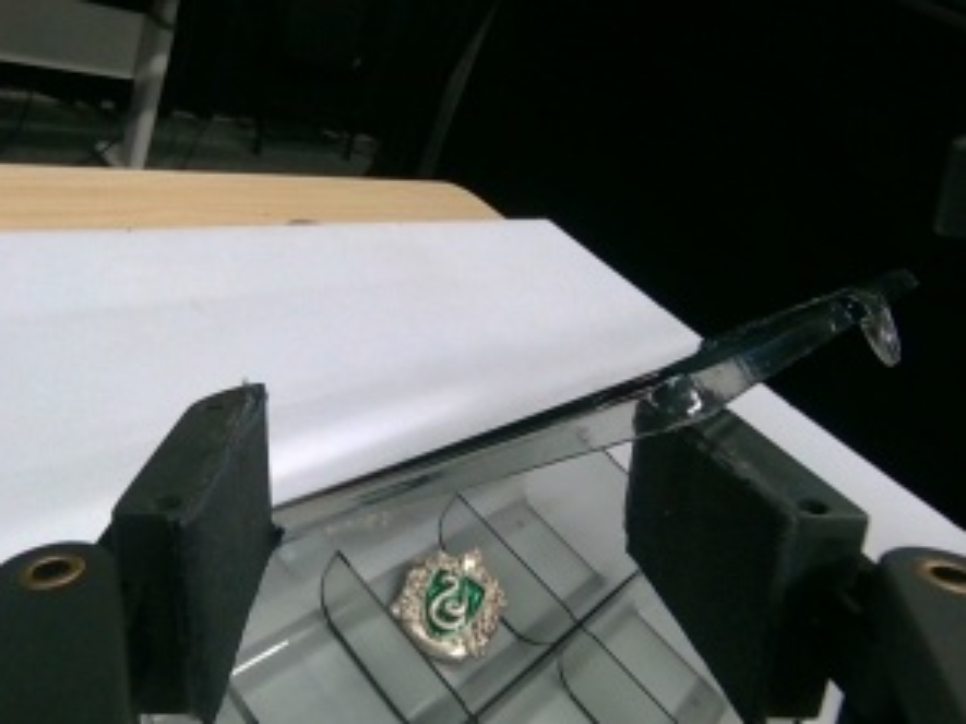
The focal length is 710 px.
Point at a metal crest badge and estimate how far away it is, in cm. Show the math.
Location: (450, 601)
Opposite edges: (426, 649), (480, 551)
Apparent size = √((480 - 426)² + (649 - 551)²) = 112 px
Physical size ≈ 3.7 cm
Distance from the camera = focal length · physical size / apparent size = 710 · 3.7 / 112 = 23.5 cm
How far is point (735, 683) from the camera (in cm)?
7.7
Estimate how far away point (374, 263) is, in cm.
42.2
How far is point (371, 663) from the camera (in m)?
0.21
